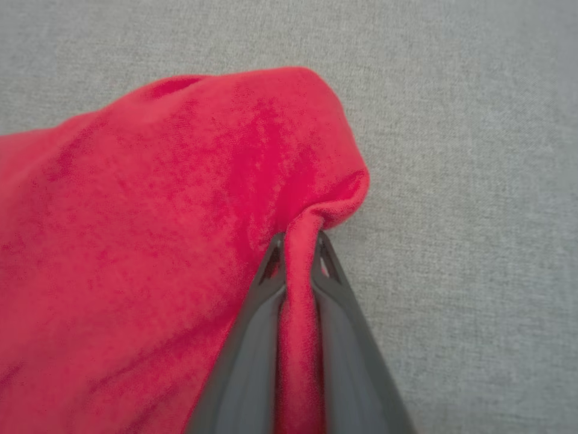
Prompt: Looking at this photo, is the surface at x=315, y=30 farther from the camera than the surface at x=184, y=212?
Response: yes

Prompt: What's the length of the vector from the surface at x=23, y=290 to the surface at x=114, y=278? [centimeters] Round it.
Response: Somewhere around 3 centimeters.

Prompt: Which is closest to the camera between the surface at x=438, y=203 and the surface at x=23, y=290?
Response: The surface at x=23, y=290 is the nearer one.

